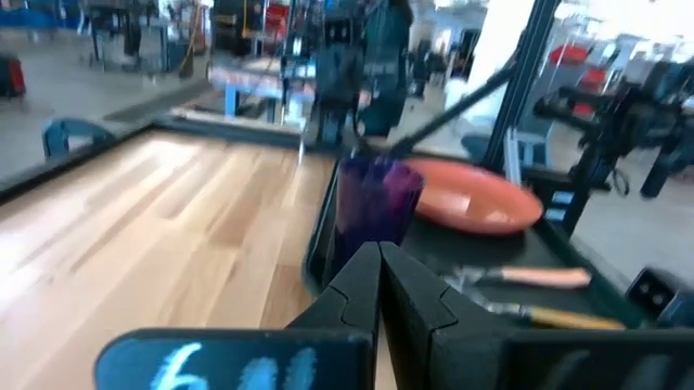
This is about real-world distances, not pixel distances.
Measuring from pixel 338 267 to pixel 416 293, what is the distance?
323mm

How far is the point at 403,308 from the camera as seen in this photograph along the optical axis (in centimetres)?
7.6

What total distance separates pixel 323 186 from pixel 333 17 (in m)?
0.267

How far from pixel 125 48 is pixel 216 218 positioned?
5596 mm

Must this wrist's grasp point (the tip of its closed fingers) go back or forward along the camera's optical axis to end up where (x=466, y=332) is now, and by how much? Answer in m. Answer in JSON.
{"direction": "back", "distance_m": 0.053}

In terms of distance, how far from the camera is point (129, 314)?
0.294m

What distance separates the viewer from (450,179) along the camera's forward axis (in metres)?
0.676

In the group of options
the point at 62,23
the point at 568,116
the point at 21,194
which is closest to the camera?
the point at 21,194

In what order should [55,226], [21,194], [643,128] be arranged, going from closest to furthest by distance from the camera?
[55,226] → [21,194] → [643,128]

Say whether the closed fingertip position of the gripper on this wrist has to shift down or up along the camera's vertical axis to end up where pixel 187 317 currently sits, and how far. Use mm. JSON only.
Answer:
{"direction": "down", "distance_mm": 84}

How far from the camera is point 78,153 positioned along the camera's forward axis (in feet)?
1.754

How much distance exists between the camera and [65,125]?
0.565 meters

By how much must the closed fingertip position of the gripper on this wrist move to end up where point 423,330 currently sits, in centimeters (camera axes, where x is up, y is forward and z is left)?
(-0.6, -4.5, -0.4)

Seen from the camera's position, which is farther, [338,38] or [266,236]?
[338,38]

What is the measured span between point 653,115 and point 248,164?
81.5 cm

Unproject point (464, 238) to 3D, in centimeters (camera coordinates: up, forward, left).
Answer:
(-5.8, 50.0, -16.4)

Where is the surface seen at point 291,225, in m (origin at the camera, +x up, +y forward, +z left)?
(-0.037, 0.465, 0.077)

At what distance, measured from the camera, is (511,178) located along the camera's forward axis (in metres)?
0.707

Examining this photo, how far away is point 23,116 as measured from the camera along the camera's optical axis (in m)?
3.045

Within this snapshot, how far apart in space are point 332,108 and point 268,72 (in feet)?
4.088

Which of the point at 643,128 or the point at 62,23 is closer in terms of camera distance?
the point at 643,128

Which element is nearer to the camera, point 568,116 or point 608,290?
point 608,290

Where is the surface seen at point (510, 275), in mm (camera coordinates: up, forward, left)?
(-92, 414, -191)

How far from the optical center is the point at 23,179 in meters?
0.440

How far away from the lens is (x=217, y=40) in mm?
4556

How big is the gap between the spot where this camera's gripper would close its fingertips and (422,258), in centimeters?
34.3

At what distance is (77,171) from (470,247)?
0.577m
